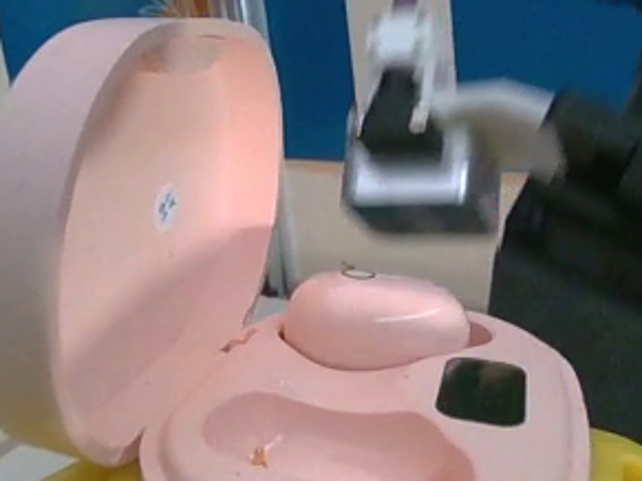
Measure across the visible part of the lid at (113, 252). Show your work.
Physical size ≈ 3.7 cm
Opposite edges: (77, 455), (156, 21)
Apparent size = √((156 - 77)² + (455 - 21)²) = 441 px
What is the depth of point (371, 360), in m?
0.091
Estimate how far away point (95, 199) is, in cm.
7.7
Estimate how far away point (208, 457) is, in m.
0.070
